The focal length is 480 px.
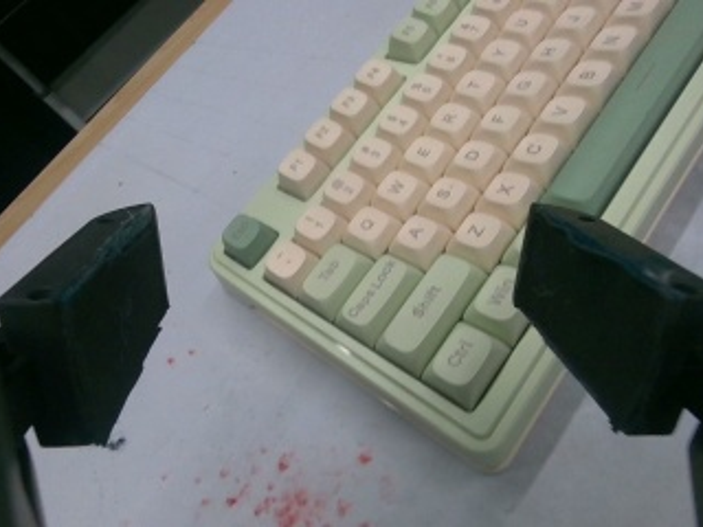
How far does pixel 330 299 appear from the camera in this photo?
171 millimetres

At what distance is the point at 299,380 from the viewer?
0.194 m

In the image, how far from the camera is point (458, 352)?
146 mm

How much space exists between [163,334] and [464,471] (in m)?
0.157

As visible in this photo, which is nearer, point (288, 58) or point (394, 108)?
point (394, 108)

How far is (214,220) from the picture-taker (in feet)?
0.882

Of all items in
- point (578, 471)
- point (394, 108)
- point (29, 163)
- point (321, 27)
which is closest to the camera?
point (578, 471)

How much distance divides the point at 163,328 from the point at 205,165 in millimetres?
115

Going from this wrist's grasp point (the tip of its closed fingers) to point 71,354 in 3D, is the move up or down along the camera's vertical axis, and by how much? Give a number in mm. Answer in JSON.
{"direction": "down", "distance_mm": 18}

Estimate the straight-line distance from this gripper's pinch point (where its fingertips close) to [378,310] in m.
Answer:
0.059

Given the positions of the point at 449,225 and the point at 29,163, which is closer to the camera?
the point at 449,225

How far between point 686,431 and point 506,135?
11.0 centimetres

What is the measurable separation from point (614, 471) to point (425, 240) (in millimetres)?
88

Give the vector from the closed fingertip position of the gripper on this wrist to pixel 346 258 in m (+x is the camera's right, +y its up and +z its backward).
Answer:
(0.001, -0.002, -0.068)

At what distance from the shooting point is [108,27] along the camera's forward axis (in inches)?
57.23

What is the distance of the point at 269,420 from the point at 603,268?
0.144m

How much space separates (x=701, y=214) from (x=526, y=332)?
7.9 cm

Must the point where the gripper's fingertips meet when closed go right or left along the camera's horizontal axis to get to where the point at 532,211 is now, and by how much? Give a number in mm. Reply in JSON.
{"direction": "right", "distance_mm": 40}

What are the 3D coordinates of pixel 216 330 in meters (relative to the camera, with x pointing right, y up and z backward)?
(-0.065, -0.032, -0.224)

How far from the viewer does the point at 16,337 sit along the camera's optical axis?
0.065 meters

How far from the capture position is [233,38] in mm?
379

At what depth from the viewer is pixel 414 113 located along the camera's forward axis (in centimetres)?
20.0

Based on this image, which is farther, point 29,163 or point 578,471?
point 29,163

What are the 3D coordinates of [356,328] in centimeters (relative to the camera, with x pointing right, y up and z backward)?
(0.2, -2.2, -16.2)

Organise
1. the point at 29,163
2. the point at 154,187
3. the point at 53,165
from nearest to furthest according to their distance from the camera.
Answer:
1. the point at 154,187
2. the point at 53,165
3. the point at 29,163

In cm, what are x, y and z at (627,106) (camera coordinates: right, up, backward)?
(9.4, 5.4, -16.9)

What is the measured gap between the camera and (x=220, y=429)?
195 mm
